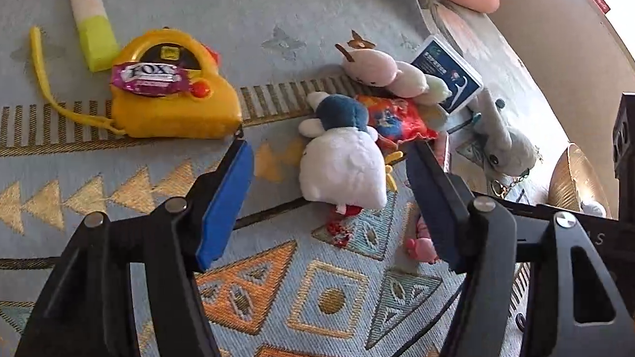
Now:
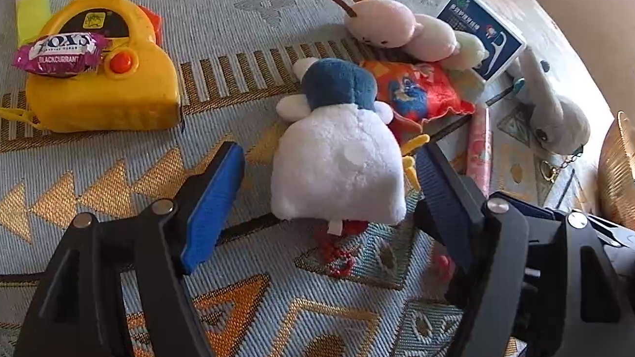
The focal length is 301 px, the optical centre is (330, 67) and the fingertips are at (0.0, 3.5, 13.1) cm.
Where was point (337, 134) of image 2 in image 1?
[345, 146]
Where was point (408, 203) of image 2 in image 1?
[388, 198]
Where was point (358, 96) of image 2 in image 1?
[358, 122]
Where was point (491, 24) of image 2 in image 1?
[456, 69]
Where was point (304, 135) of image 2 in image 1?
[323, 145]
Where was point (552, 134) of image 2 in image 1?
[501, 159]
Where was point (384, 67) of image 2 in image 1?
[372, 101]
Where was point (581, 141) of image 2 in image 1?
[527, 165]
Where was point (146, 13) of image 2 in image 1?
[208, 51]
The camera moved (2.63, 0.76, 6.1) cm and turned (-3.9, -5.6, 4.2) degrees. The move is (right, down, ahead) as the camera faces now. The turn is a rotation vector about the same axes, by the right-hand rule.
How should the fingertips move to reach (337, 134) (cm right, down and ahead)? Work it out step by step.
Match in image 1: (345, 146)
Lens distortion: small
Without the rotation = (345, 146) rotated by (3.9, 5.6, -4.2) degrees = (379, 123)
Shift in x = 379 − 337 = 42 px
Pixels from centre = 379 − 330 = 49 px
Depth = (focal length × move right − pixels from centre × move ahead) ÷ shift = (301 × 2.63 − 49 × 6.1) ÷ 42 = (791.63 − 298.9) ÷ 42 = 492.73 ÷ 42 = 11.7 cm
Right of the camera = (x − centre x) × depth ÷ focal length = (337 − 330) × 11.7 ÷ 301 = 0.3 cm
Down from the camera = (y − centre y) × depth ÷ focal length = (134 − 67) × 11.7 ÷ 301 = 2.6 cm
From the fingertips = (right, down, depth) − fingertips = (0.3, 2.6, 11.7) − (0.0, 3.5, 13.1) = (0.3, -0.9, -1.4) cm
Would closing now pinch that exact spot? maybe
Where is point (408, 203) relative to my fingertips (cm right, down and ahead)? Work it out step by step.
Match in image 1: (388, 198)
Lens distortion: noticeable, but triangulation still works here
Without the rotation = (388, 198) rotated by (3.9, 5.6, -4.2) degrees = (426, 172)
Shift in y = 172 − 203 = -31 px
Pixels from centre = 172 − 67 = 105 px
Depth = (focal length × move down − pixels from centre × move ahead) ÷ shift = (301 × 0.76 − 105 × 6.1) ÷ (-31) = (228.76 − 640.5) ÷ (-31) = -411.74 ÷ (-31) = 13.3 cm
Right of the camera ≈ 3.8 cm
Down from the camera ≈ 6.6 cm
From the fingertips = (right, down, depth) − fingertips = (3.8, 6.6, 13.3) − (0.0, 3.5, 13.1) = (3.8, 3.1, 0.2) cm
Would closing now pinch that exact spot? no
